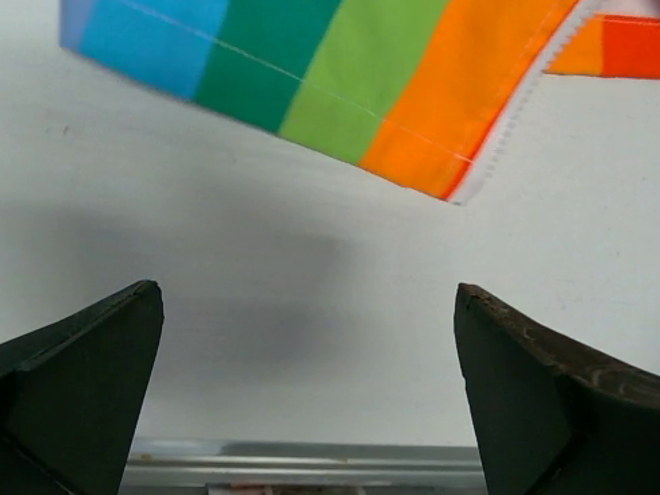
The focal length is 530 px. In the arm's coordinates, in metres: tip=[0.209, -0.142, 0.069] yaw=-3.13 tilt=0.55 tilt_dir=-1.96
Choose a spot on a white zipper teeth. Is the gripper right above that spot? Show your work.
White zipper teeth: at (564, 34)
Where the gripper would land: (275, 223)
Gap right in the picture ≈ 0.104 m
Gap up in the picture ≈ 0.068 m
Picture right, in the arm's axes = (cos(yaw), sin(yaw)) = (cos(-3.13), sin(-3.13)) = (-1.000, -0.012)
Picture up, in the arm's axes = (-sin(yaw), cos(yaw)) = (0.012, -1.000)
Move = gap right × picture right + gap up × picture up = 0.104 × (-1.000, -0.012) + 0.068 × (0.012, -1.000) = (-0.103, -0.069) m
New position = tip + move = (0.209, -0.142) + (-0.103, -0.069) = (0.106, -0.211) m
Length of the move = √((-0.103)² + (-0.069)²) = 0.124 m
Lined up (within 0.02 m)? 0.124 ≥ 0.02, so no
